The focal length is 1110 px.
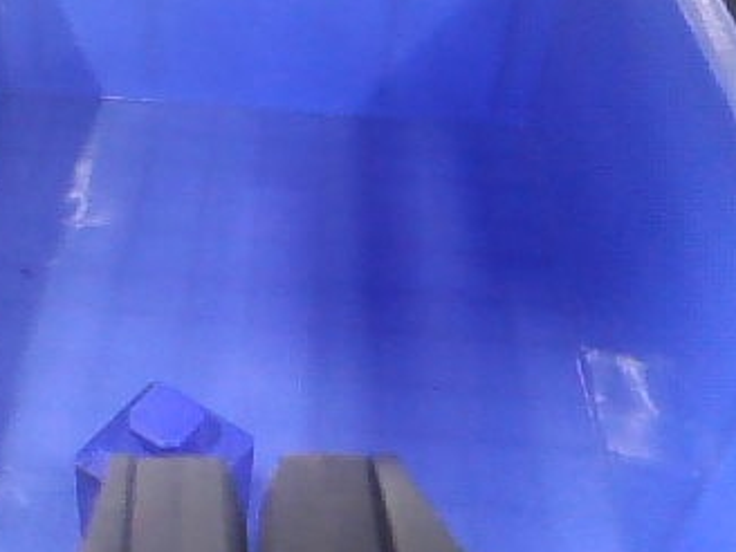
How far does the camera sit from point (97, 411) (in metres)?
0.468

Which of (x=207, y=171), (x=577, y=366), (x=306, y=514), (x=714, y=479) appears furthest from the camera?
(x=207, y=171)

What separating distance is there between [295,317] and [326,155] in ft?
0.431

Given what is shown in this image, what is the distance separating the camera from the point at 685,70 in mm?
431

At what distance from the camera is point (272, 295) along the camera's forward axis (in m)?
0.536

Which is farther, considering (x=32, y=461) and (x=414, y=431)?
(x=414, y=431)

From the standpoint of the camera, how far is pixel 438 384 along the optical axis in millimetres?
506

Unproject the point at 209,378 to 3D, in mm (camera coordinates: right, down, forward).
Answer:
(-70, 46, 491)

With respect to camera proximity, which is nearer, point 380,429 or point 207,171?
point 380,429

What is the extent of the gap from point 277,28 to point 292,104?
4.9 cm

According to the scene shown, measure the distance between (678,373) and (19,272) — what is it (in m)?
0.302

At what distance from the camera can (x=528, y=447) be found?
485 millimetres

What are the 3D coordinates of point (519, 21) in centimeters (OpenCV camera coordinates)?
(8.3, -14.2, 62.3)

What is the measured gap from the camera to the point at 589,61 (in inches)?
21.68

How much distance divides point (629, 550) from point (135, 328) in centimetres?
23.0

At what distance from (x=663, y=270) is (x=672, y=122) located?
0.057 metres

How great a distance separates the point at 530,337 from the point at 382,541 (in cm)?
44.3

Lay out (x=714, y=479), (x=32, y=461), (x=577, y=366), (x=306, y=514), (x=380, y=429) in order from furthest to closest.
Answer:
(x=577, y=366) > (x=380, y=429) > (x=32, y=461) > (x=714, y=479) > (x=306, y=514)

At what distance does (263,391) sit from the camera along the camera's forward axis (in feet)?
1.606

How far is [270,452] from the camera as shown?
465mm

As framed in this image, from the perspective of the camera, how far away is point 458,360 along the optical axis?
51.8 centimetres

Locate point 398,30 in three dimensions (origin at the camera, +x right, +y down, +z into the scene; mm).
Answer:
(17, -138, 623)
